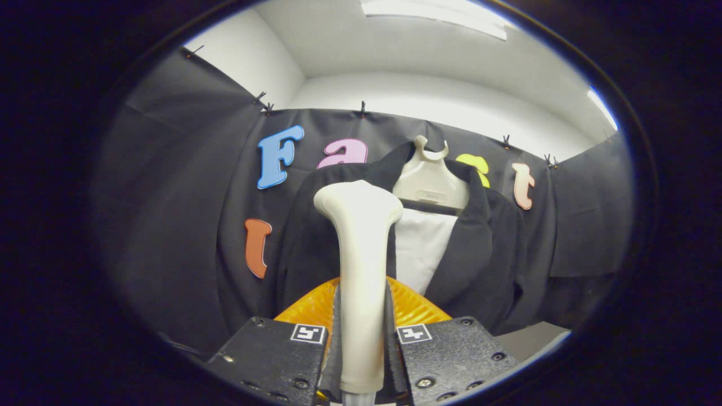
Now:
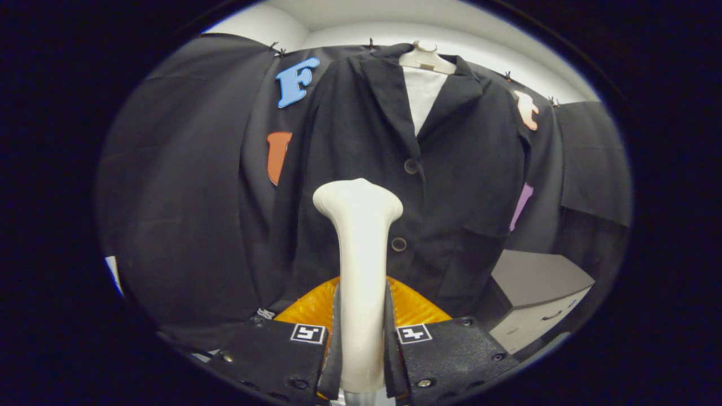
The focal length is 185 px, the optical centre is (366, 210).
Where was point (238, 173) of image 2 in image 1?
[215, 253]
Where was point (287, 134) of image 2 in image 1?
[266, 225]
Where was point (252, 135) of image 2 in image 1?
[230, 216]
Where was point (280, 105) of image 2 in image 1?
[259, 185]
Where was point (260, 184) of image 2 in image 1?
[239, 271]
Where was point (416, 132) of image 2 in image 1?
hidden
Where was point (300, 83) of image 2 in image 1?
[281, 161]
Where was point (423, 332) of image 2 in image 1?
on the gripper
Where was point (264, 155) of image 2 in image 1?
[241, 241]
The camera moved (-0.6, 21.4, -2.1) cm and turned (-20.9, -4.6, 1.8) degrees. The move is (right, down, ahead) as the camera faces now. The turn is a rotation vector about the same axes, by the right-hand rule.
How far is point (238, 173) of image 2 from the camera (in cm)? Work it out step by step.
Same point in image 1: (215, 253)
Lens distortion: too large to triangulate
Depth ≈ 75.1 cm
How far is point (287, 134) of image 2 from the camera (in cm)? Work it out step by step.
Same point in image 1: (266, 225)
Lens distortion: too large to triangulate
Depth ≈ 74.0 cm
